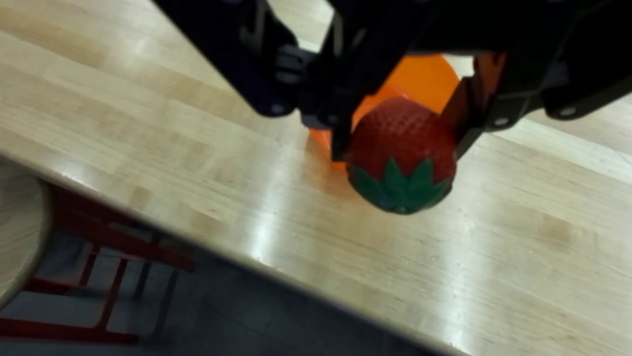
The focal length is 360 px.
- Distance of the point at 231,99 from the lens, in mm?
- 357 millimeters
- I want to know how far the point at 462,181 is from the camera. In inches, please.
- 12.8 inches
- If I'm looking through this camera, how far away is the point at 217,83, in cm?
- 36.2 centimeters
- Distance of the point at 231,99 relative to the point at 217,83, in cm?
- 2.4 centimeters
